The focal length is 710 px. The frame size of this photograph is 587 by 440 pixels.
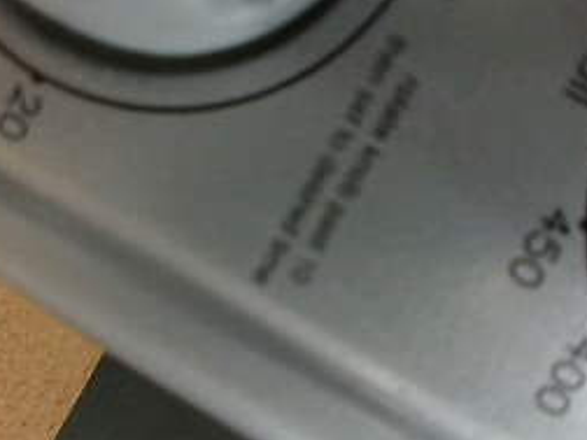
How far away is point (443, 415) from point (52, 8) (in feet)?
0.142

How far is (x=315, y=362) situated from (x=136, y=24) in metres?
0.029

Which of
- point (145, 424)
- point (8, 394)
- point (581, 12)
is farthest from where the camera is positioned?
point (145, 424)

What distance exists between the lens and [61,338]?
37.6 centimetres

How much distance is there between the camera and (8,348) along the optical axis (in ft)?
1.087

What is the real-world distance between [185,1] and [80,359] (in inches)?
15.39

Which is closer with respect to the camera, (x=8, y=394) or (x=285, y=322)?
(x=285, y=322)

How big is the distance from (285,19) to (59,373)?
0.379m

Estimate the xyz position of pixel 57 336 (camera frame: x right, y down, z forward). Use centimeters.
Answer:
(-12.0, 5.9, 37.0)

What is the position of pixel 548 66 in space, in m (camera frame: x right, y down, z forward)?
(0.019, -0.011, 0.052)

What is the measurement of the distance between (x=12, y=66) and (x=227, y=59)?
1.7 cm

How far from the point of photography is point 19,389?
366 millimetres

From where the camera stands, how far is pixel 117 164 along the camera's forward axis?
57 mm

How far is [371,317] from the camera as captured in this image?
0.179 ft

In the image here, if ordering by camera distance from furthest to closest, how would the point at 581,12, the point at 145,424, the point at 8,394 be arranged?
the point at 145,424 → the point at 8,394 → the point at 581,12

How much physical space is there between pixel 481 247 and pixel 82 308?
0.104 ft

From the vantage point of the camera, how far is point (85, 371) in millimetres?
430

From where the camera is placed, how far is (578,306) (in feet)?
0.172

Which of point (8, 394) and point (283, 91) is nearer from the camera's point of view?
point (283, 91)

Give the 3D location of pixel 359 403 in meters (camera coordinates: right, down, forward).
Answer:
(0.005, 0.014, 0.055)

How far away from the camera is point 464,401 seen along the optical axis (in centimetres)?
5.4

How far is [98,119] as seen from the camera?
5.7 centimetres

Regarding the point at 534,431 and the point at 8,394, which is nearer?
the point at 534,431
